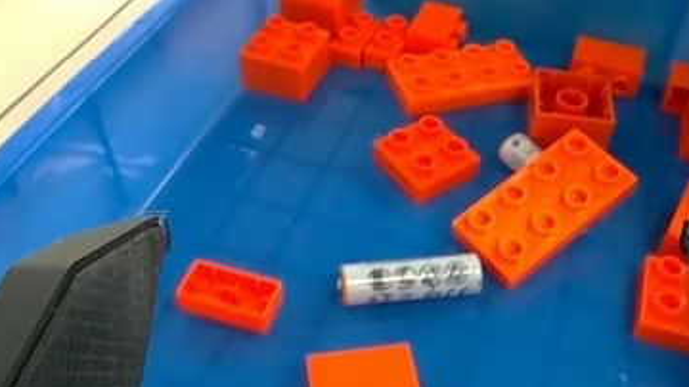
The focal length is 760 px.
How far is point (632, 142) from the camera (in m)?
0.306
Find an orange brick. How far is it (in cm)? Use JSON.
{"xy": [517, 228], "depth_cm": 25.6}
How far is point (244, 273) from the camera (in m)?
0.237
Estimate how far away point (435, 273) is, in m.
0.241
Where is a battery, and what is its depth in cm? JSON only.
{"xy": [441, 276], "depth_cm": 24.1}
